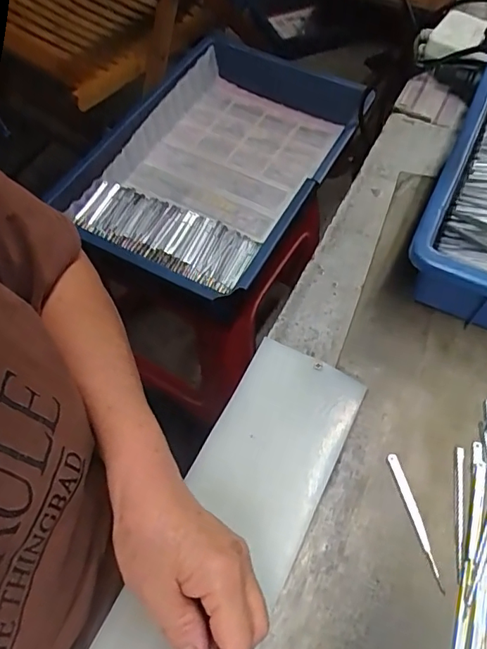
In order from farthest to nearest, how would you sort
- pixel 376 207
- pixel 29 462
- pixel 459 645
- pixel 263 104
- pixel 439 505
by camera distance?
pixel 263 104, pixel 376 207, pixel 439 505, pixel 459 645, pixel 29 462

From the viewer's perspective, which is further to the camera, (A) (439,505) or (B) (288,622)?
(A) (439,505)

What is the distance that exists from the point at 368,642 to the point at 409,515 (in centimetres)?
8.6

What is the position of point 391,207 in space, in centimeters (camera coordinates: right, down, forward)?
(14.4, -11.4, 48.9)

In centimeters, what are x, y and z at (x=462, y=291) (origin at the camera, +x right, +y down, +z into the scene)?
(16.6, -2.5, 38.1)

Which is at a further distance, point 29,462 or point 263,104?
point 263,104

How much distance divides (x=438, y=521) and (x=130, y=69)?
105.6 centimetres

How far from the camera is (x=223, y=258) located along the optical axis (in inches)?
23.60

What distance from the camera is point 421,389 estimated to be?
0.405 m

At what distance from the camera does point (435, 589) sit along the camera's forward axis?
0.338 m

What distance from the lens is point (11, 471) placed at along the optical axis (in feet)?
0.816

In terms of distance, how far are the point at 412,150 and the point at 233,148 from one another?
1.015 feet

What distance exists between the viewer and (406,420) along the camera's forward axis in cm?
39.1

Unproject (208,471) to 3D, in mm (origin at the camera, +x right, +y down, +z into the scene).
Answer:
(-26, 108, 368)

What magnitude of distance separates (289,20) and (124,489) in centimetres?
162.8

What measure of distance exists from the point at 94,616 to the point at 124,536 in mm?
128

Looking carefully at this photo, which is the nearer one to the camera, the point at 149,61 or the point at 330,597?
the point at 330,597

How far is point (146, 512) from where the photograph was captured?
271 millimetres

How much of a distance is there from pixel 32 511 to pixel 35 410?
5.2cm

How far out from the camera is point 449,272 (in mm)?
371

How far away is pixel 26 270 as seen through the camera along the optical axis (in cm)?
30.6

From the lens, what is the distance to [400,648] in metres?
0.323

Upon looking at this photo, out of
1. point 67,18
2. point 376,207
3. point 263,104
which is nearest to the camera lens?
point 376,207
